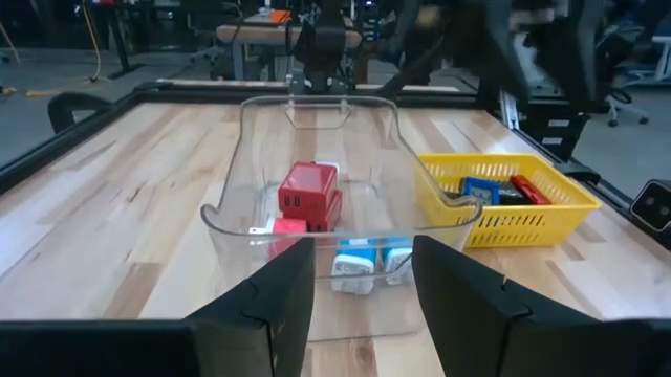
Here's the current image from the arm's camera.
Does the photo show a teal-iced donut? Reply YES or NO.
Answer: NO
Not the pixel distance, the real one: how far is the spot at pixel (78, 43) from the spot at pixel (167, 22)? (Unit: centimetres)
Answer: 116.0
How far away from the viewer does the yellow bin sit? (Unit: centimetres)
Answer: 31.8
